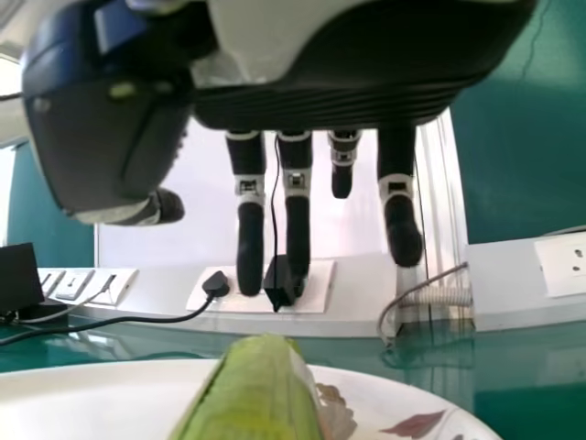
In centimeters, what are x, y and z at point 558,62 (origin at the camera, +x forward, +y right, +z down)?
(40.8, 37.0, -23.7)

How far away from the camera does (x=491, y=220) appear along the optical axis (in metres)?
0.436

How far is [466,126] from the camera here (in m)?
0.460

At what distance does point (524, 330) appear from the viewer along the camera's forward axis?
1.023 feet

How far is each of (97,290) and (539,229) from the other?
2.523ft

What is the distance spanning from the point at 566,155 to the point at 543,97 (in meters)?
0.091

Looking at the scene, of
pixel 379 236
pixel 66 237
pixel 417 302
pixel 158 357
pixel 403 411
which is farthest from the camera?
pixel 66 237

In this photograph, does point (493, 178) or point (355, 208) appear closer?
point (493, 178)

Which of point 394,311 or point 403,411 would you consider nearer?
point 403,411

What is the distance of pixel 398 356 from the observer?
303mm

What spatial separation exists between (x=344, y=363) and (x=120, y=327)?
38.0 cm

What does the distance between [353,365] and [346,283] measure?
0.515 feet

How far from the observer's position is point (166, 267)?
0.610m

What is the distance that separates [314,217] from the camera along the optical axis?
0.531m

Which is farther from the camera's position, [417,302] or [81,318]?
[81,318]

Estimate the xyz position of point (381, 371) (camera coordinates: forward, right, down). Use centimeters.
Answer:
(26.4, 5.7, 12.4)

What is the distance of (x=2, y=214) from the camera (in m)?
1.020

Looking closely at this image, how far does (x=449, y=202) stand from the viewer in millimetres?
462

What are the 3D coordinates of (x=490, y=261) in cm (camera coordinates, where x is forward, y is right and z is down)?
(39.1, 21.9, 5.1)

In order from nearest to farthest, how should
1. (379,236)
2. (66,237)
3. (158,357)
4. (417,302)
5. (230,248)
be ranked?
1. (158,357)
2. (417,302)
3. (379,236)
4. (230,248)
5. (66,237)

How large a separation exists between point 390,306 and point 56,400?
0.337 meters

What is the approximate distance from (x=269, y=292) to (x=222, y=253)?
0.705 ft

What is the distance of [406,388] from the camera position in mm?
161
